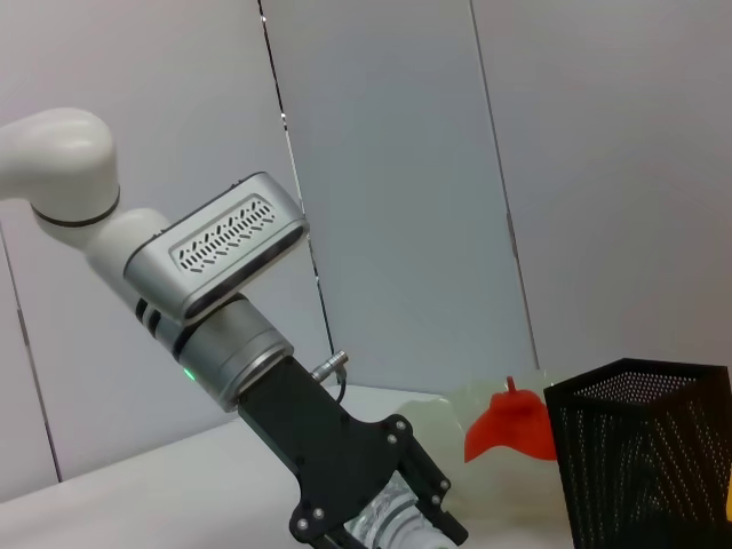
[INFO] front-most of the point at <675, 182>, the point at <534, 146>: the point at <675, 182>
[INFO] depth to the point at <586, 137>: 65.4 cm
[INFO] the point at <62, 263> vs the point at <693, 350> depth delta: 27.1 cm
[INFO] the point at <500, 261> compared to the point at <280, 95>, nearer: the point at <500, 261>
